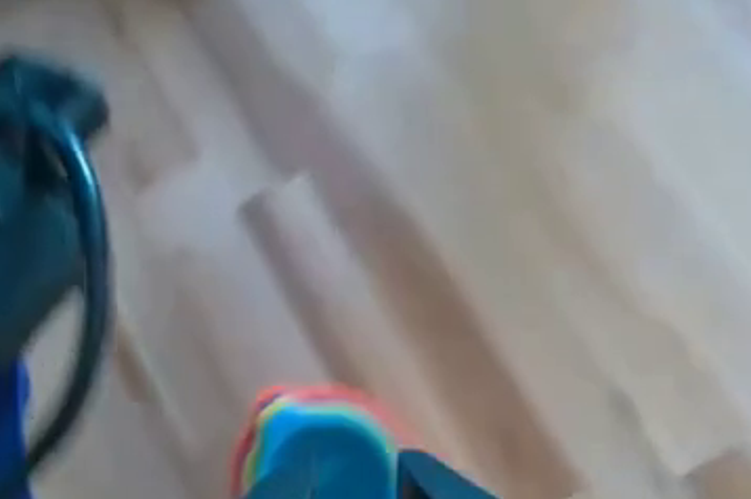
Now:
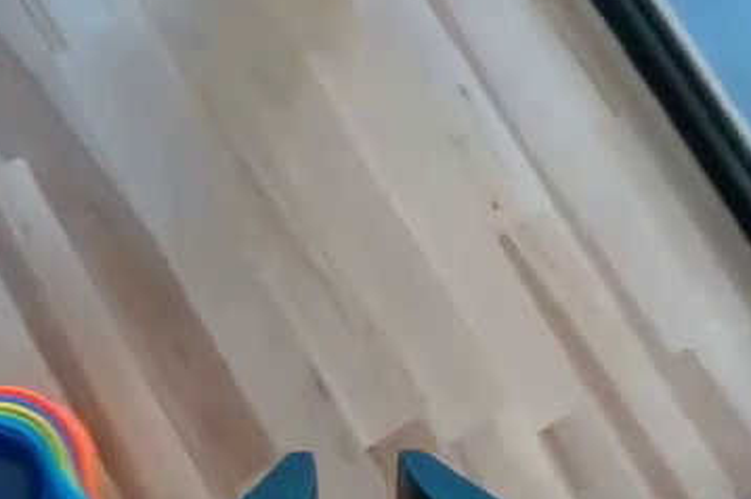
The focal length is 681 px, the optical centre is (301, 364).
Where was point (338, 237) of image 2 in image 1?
[637, 248]
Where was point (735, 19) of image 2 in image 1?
out of view
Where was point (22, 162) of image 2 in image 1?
[301, 178]
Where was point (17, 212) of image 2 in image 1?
[298, 229]
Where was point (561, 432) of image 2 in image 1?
out of view
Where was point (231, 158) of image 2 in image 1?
[515, 169]
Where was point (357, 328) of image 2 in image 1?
[664, 344]
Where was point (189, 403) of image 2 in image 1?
[482, 424]
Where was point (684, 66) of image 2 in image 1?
out of view
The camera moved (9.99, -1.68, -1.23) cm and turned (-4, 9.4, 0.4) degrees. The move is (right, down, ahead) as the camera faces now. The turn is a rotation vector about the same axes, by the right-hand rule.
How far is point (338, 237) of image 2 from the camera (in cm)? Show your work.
In image 1: (637, 248)
Lens distortion: small
Without the rotation = (637, 248) rotated by (4, -9.4, -0.4) degrees = (510, 205)
Disparity in x = 510 - 338 = 172 px
Pixels from centre = 510 - 301 = 209 px
Depth = (focal length * move right - pixels from centre * move ahead) / disparity = (681 * 9.99 - 209 * (-1.23)) / 172 = (6803.19 - (-257.07)) / 172 = 7060.26 / 172 = 41.0 cm
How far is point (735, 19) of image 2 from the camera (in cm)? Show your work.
In image 1: out of view, so can't triangulate
Estimated depth: about 139.4 cm
